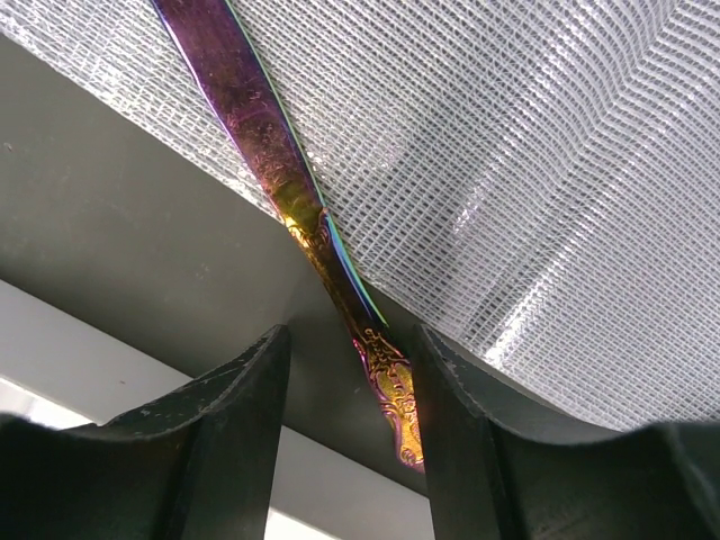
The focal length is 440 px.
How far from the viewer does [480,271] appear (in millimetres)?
145

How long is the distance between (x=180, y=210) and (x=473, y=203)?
0.091 m

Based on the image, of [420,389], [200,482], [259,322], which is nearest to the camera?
[200,482]

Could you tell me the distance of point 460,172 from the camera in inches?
5.28

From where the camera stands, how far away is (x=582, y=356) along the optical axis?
6.08 inches

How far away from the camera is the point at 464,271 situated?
0.474 feet

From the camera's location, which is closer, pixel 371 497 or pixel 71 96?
pixel 71 96

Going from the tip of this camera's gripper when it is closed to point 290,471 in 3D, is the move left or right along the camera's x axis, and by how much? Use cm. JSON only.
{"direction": "left", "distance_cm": 1.9}

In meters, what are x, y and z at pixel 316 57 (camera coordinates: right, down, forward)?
(-0.012, -0.061, 0.125)

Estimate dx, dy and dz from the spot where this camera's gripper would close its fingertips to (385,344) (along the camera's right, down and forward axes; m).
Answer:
(0.012, 0.004, 0.001)

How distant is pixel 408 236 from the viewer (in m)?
0.141

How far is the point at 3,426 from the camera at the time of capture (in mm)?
33

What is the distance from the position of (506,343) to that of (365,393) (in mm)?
53

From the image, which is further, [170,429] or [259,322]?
[259,322]

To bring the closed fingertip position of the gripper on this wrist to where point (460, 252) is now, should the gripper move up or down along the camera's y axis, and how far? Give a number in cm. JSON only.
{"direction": "up", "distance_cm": 2.7}

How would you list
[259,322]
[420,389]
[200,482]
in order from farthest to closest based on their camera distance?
[259,322] > [420,389] > [200,482]

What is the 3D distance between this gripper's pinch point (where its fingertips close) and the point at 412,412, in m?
0.038

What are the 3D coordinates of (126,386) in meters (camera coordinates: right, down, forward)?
(-0.071, 0.034, 0.133)

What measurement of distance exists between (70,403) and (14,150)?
0.078m

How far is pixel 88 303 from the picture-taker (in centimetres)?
14.6

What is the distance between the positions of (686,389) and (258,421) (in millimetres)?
155

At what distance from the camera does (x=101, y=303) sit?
14.6 cm

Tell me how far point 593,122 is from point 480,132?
0.115 ft

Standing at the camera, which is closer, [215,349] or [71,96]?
[71,96]

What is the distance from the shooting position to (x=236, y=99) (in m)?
0.127

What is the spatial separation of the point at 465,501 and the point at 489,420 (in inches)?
0.67

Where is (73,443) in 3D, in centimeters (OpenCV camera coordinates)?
(-2.6, 1.5, 4.0)
